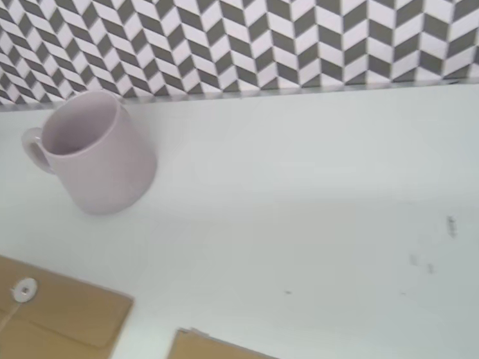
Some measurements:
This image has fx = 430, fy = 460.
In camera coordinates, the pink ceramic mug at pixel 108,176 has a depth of 0.44m.
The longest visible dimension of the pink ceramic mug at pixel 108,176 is 0.13m.
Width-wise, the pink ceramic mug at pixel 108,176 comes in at 0.09m.
